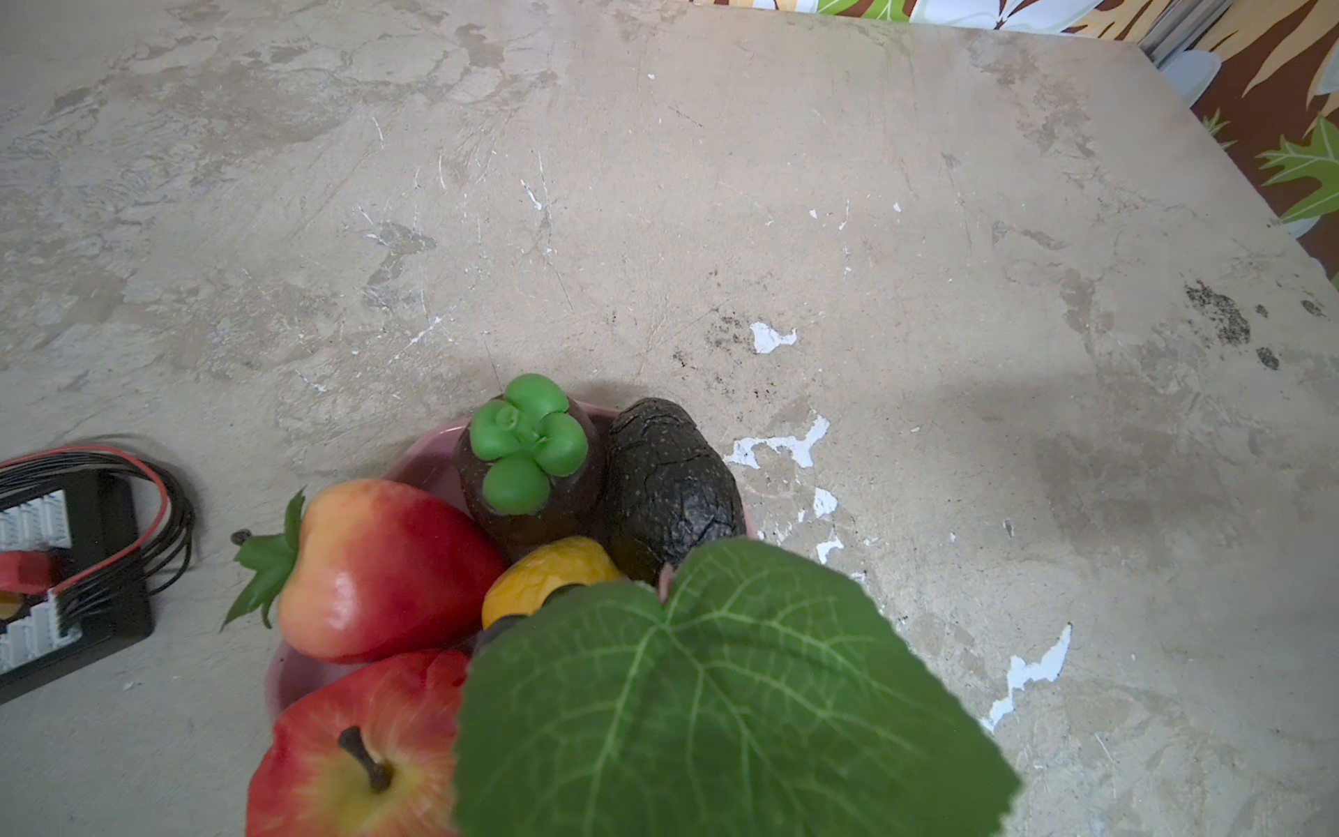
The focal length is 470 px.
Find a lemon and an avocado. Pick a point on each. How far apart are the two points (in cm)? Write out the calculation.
Lemon: pixel (569, 562), depth ≈ 17.3 cm
Avocado: pixel (671, 492), depth ≈ 17.2 cm
Offset in the image plane ≈ 4.5 cm
Depth offset = 17.3 - 17.2 = 0.1 cm
Total distance = √(offset in the image plane² + depth offset²) = √(4.5² + 0.1²) = 4.5 cm
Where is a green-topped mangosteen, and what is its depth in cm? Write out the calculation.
Pixel: (532, 446)
Edge pixels: (480, 407), (584, 530)
Apparent span = √((584 - 480)² + (530 - 407)²) = 161 px
Actual span ≈ 6.1 cm
Distance = focal length × actual span / apparent span = 470 × 6.1 / 161 = 17.8 cm
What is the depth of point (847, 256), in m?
0.327
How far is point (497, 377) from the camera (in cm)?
25.0
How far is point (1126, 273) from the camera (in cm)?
37.1
